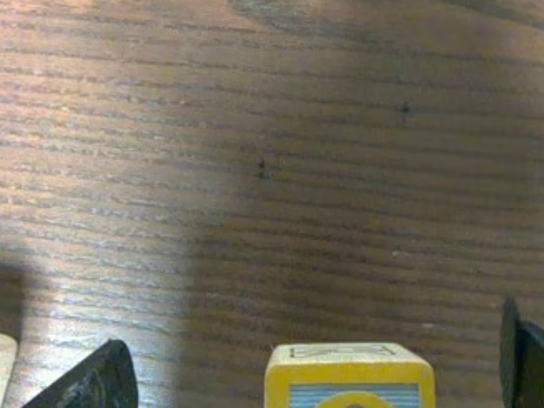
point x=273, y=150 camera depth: 0.13m.
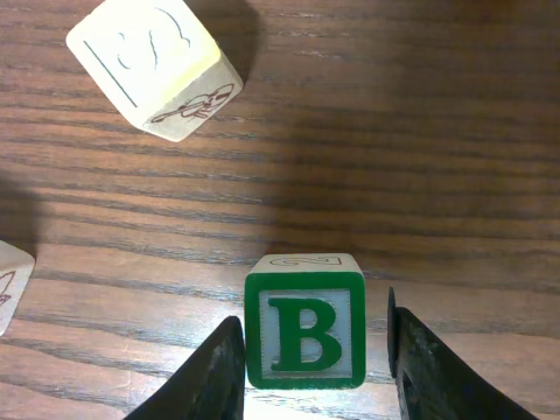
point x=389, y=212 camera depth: 0.12m.
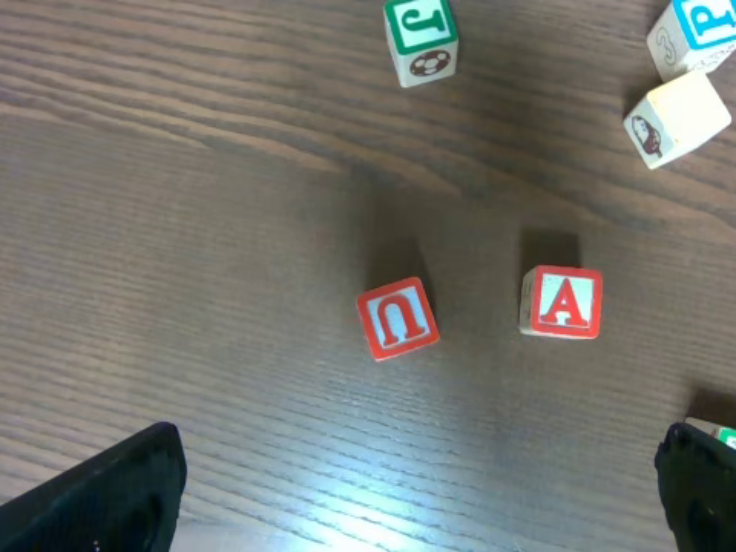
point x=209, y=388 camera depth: 0.25m.
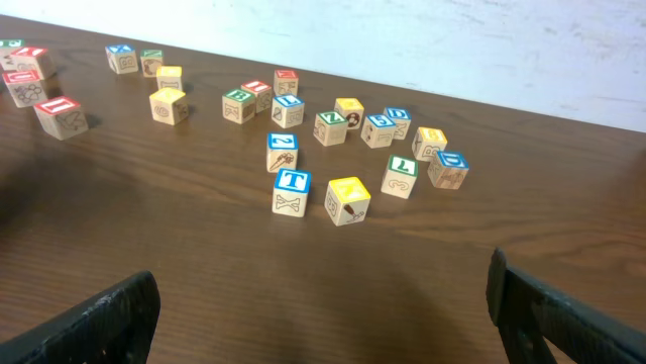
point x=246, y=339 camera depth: 0.21m.
